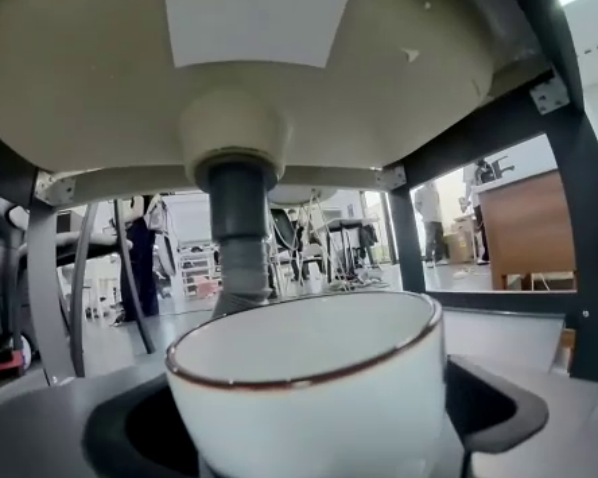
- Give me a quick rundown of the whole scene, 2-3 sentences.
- The view is from underneath a pale basin held in a dark frame, with a grey pipe coming down from its underside. A white piece of crockery with a brown rim sits close to the camera, between dark gripper parts. Behind it is a bright, cluttered room with people standing around, cables and furniture.
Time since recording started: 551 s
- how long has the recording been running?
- 551 s
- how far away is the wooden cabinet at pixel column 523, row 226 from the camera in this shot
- About 0.475 m.
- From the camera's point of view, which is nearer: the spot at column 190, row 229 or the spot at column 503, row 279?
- The spot at column 503, row 279.
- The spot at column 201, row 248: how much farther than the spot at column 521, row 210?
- About 4.999 m.
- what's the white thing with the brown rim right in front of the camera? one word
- Bowl
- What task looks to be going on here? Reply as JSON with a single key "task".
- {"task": "holding or moving a white bowl under a sink"}
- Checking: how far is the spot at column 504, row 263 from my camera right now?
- About 0.552 m.
